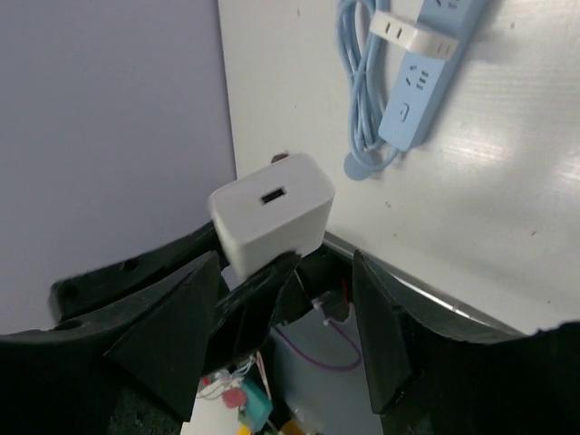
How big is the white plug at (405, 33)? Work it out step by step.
Real size ≈ 7.2 cm
Edge pixels: (371, 20), (453, 53)
Size in pixels = √((453 - 371)² + (53 - 20)²) = 88 px
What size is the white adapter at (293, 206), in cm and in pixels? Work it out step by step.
Real size ≈ 5.8 cm
Edge pixels: (220, 241), (334, 188)
Size in pixels = √((334 - 220)² + (241 - 188)²) = 126 px
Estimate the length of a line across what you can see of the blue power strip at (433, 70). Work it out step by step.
Real size ≈ 4.9 cm
Edge pixels: (403, 58), (450, 78)
Size in pixels = √((450 - 403)² + (78 - 58)²) = 51 px
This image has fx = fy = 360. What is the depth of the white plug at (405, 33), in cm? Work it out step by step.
Distance from the camera = focal length · real size / size in pixels = 360 · 7.2 / 88 = 29.5 cm
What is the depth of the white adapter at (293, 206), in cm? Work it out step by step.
Distance from the camera = focal length · real size / size in pixels = 360 · 5.8 / 126 = 16.6 cm
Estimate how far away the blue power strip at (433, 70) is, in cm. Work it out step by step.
Distance from the camera = focal length · real size / size in pixels = 360 · 4.9 / 51 = 34.6 cm
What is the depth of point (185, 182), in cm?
69.2
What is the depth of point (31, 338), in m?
0.061
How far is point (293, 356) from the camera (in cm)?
80.3
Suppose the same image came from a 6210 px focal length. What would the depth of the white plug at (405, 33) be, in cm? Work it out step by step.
Distance from the camera = focal length · real size / size in pixels = 6210 · 7.2 / 88 = 508.1 cm
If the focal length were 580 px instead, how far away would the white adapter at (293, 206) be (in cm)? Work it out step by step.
Distance from the camera = focal length · real size / size in pixels = 580 · 5.8 / 126 = 26.7 cm
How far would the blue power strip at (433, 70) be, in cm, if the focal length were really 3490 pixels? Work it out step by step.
Distance from the camera = focal length · real size / size in pixels = 3490 · 4.9 / 51 = 335.3 cm
